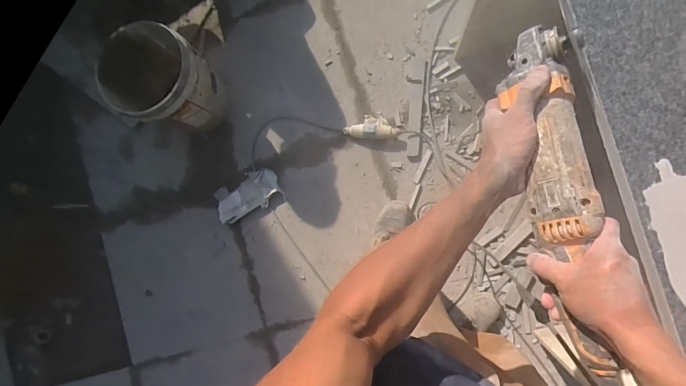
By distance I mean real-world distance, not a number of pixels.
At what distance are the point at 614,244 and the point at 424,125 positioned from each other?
33.77 inches

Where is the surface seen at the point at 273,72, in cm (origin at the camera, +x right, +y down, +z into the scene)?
(-24.6, -42.4, 119.6)

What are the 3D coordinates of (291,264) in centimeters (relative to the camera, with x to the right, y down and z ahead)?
(-18.6, 25.7, 121.1)

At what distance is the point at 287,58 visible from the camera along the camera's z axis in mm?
1183

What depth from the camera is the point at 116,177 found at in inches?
44.93

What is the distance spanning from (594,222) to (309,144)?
0.940 metres

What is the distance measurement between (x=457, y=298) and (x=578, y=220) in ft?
2.894

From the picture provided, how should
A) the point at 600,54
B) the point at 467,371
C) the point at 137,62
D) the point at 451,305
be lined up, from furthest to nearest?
the point at 451,305
the point at 137,62
the point at 467,371
the point at 600,54

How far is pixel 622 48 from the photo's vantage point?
1.276 feet

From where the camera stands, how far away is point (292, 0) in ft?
3.804

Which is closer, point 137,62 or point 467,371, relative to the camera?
point 467,371

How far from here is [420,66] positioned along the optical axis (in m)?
1.133

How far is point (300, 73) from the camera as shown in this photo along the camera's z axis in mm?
1179

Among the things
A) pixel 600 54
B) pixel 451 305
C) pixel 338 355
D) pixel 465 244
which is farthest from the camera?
pixel 451 305

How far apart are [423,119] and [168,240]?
3.205 ft

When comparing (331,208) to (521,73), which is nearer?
(521,73)

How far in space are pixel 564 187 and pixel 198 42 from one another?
3.984 ft

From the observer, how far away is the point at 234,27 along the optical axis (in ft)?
3.920

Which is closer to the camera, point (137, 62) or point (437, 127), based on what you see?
point (137, 62)

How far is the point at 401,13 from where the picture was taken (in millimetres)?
1152

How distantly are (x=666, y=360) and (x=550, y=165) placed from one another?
0.611ft

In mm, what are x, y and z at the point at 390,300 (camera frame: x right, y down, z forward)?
(45, 102, 319)

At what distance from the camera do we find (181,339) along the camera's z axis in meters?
1.274
